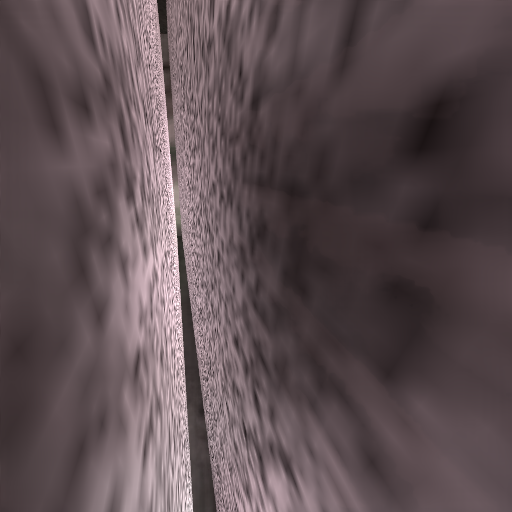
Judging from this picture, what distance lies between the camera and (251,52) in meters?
0.123

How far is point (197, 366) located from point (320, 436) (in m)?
1.266

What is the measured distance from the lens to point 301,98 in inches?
3.16

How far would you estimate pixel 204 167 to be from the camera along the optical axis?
0.342 metres

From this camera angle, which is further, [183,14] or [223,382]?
[183,14]

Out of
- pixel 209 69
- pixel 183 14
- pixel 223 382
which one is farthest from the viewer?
pixel 183 14

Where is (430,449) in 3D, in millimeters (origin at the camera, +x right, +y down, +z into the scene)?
(44, 49, 46)

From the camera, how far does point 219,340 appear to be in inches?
12.99

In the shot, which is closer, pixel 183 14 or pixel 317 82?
pixel 317 82

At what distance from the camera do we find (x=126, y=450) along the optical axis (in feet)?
0.232

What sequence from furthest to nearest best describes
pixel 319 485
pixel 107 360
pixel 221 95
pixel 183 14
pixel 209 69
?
1. pixel 183 14
2. pixel 209 69
3. pixel 221 95
4. pixel 319 485
5. pixel 107 360

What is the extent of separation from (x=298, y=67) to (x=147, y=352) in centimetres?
17.8

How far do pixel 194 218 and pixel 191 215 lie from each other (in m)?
0.134

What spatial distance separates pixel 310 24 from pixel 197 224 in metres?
0.509

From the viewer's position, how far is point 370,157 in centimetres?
5.4

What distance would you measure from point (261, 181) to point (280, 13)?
77 millimetres

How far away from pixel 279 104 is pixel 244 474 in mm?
380

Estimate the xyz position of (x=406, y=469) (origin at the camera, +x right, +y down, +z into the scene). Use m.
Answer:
(0.042, 0.060, 0.051)

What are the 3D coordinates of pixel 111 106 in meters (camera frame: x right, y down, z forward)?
(-0.068, -0.071, 0.086)

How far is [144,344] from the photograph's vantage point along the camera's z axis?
114mm

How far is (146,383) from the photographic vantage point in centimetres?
11.2

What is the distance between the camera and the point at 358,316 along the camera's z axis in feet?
0.203

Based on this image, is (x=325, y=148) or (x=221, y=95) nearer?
(x=325, y=148)
